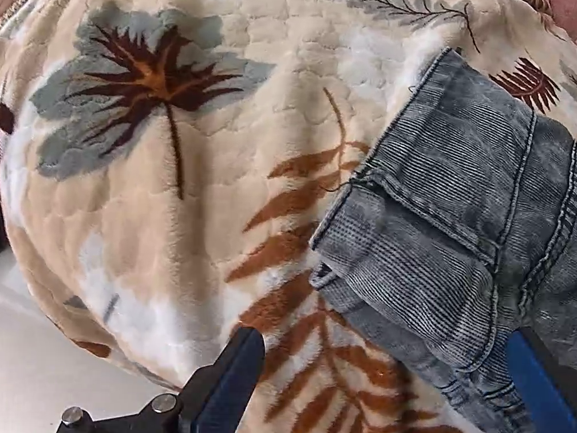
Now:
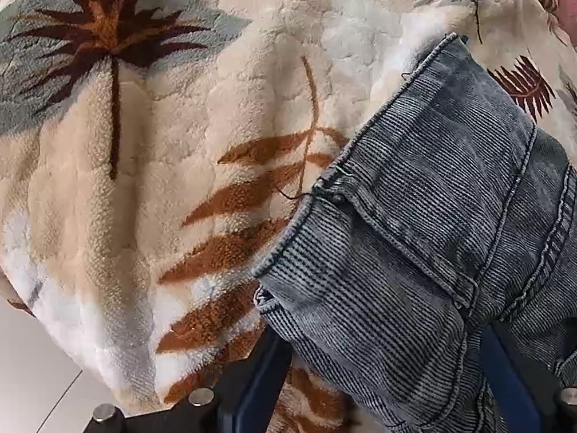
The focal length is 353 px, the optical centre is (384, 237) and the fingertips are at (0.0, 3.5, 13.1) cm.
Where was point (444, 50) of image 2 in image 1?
[441, 62]
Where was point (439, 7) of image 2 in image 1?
[434, 27]
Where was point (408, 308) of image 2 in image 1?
[440, 263]
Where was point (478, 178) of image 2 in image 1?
[487, 161]
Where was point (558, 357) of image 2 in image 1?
out of view
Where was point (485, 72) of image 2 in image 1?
[483, 76]
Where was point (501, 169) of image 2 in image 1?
[507, 151]
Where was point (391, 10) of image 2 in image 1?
[393, 38]
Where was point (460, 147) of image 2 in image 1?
[467, 138]
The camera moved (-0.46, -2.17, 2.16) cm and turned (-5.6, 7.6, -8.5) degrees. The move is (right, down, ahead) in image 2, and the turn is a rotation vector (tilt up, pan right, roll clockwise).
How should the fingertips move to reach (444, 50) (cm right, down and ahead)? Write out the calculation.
In image 1: (441, 62)
Lens distortion: too large to triangulate
Depth by eye ≈ 15.7 cm
Right of the camera ≈ 3.0 cm
Down from the camera ≈ -9.3 cm
Offset = (right, down, depth) − fingertips = (3.0, -9.3, 15.7) − (0.0, 3.5, 13.1) = (3.0, -12.8, 2.6) cm
Between the fingers? no
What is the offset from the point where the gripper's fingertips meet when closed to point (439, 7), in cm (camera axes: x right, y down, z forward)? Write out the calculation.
In image 1: (434, 27)
Lens distortion: too large to triangulate
Depth by eye ≈ 20.4 cm
Right of the camera ≈ 3.8 cm
Down from the camera ≈ -15.9 cm
Offset = (right, down, depth) − fingertips = (3.8, -15.9, 20.4) − (0.0, 3.5, 13.1) = (3.8, -19.4, 7.3) cm
Between the fingers? no
